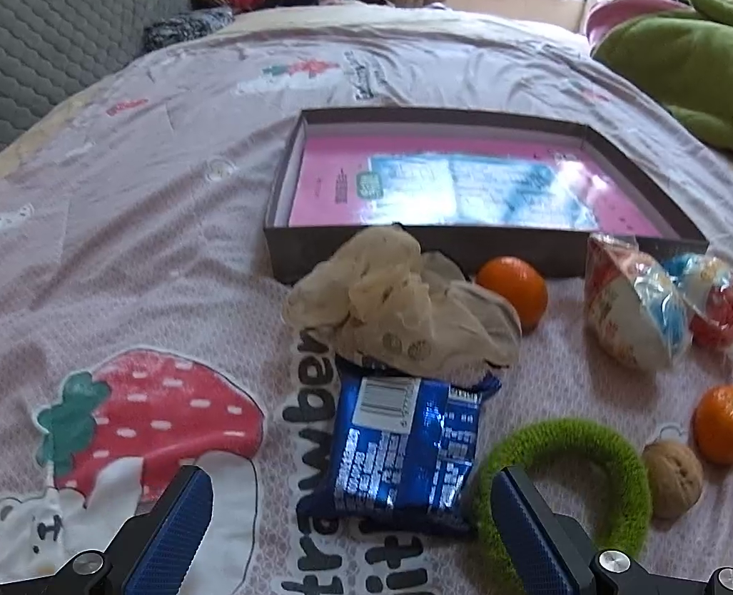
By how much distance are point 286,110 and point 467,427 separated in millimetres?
431

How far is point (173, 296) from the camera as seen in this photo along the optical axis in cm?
24.1

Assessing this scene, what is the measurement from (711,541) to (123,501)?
10.10 inches

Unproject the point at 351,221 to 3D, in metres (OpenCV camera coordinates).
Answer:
(-0.010, -0.051, 0.293)

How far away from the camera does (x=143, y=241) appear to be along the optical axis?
0.28 metres

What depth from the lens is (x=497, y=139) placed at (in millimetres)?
413

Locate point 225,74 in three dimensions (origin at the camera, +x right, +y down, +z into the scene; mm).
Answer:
(-214, -354, 601)

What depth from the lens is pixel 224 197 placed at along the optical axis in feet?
1.05

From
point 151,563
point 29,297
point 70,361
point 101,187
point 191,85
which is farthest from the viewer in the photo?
point 191,85

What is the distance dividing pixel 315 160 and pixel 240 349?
21.6 cm

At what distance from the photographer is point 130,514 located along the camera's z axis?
0.463 ft

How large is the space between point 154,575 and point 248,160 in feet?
1.17

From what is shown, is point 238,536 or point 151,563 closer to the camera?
point 151,563

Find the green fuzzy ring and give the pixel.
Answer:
[567, 484]

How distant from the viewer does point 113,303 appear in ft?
0.78

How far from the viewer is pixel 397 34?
80.5 centimetres

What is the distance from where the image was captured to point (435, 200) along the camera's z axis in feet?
1.04

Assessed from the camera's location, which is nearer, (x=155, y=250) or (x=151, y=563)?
(x=151, y=563)

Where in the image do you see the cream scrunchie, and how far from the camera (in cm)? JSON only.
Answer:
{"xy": [399, 305], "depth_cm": 16.9}

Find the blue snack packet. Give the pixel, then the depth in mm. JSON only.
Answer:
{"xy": [404, 448], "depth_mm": 147}
